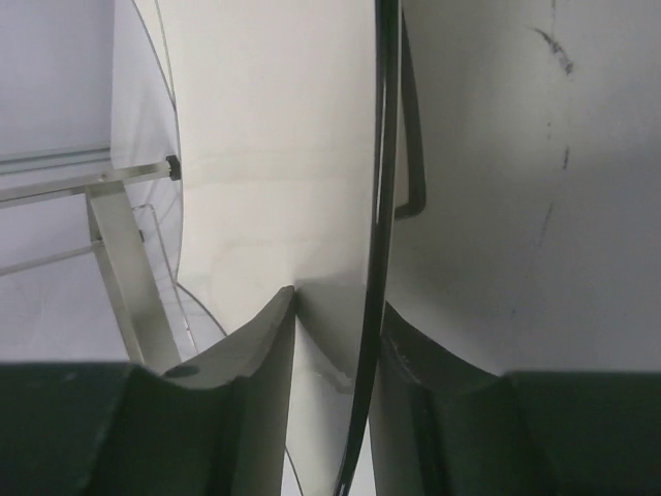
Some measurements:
Along the camera's viewing axis, the spot at pixel (19, 204) is 31.6 centimeters out.
The depth of the spot at pixel (83, 25) is 46.1 centimeters.
The spot at pixel (463, 86) has a depth from the camera of 10.9 centimeters.
